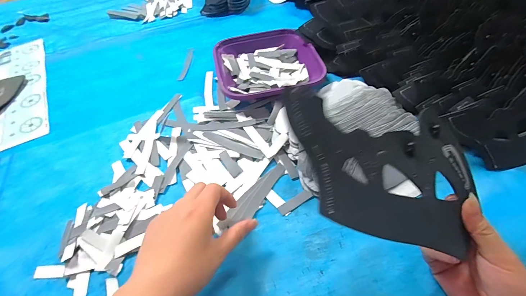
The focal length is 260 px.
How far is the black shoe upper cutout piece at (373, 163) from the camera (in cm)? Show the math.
Edges: (284, 91), (466, 256)
Real size ≈ 20.0 cm
Apparent size = √((466 - 284)² + (256 - 91)²) = 246 px
Distance from the camera = focal length · real size / apparent size = 260 · 20.0 / 246 = 21.1 cm
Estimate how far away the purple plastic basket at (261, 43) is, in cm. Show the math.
Edges: (217, 80), (322, 59)
Real size ≈ 19.5 cm
Apparent size = √((322 - 217)² + (80 - 59)²) = 107 px
Distance from the camera = focal length · real size / apparent size = 260 · 19.5 / 107 = 47.4 cm
